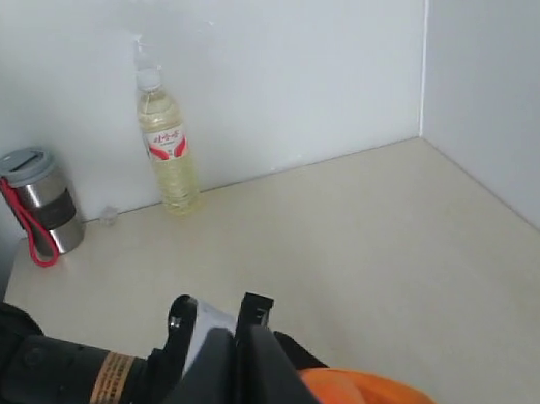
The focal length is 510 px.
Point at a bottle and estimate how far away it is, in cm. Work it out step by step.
Location: (159, 118)
Endpoints: (141, 46), (185, 214)
Size in the image = √((185 - 141)² + (214 - 46)²) = 174 px
Physical size ≈ 26.0 cm
Distance = focal length × physical size / size in the image = 510 × 26.0 / 174 = 76.2 cm
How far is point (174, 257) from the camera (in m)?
0.732
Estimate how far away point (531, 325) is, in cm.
55.3
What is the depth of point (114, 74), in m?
0.717
